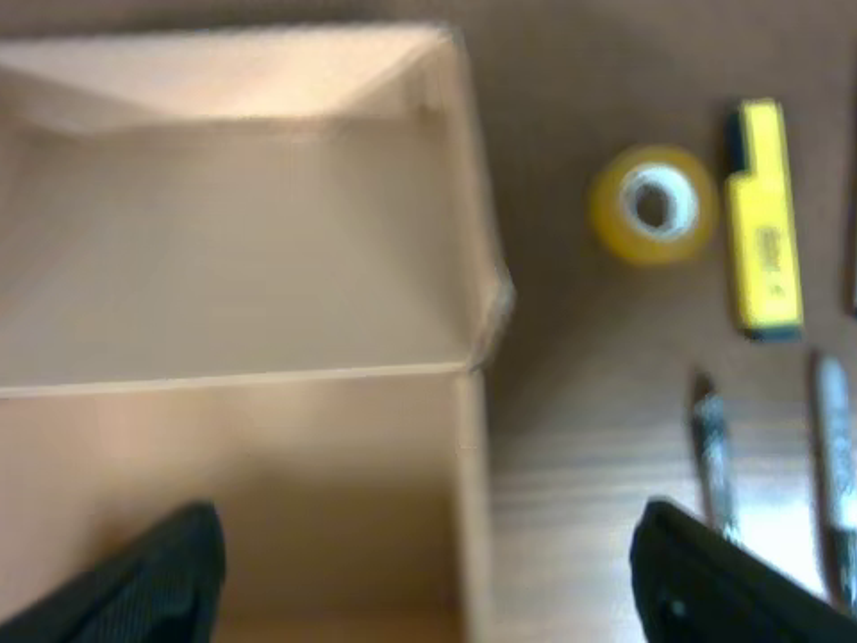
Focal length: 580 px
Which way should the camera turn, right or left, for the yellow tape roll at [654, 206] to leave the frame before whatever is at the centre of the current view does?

left

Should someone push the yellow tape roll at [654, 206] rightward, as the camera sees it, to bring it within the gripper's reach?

no

